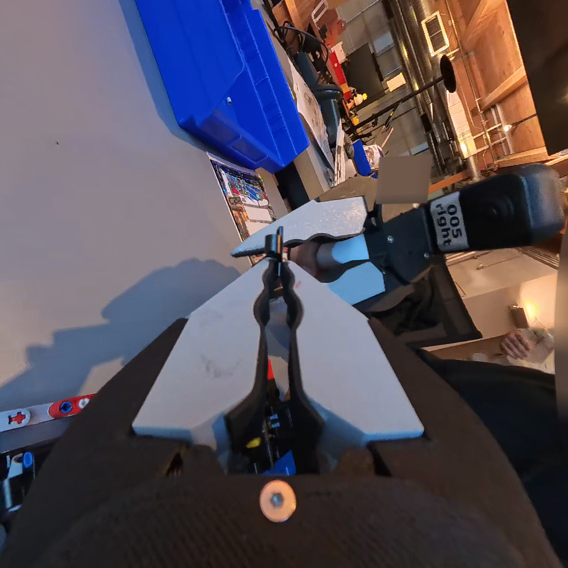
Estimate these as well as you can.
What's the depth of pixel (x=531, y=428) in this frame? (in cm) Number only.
28.9
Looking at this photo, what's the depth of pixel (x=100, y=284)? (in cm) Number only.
19.5
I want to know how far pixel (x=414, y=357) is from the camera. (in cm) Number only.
8.2
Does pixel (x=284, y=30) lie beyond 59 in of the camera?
no
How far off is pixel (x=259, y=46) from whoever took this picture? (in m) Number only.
0.512
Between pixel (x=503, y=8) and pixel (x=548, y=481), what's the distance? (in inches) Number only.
276.0
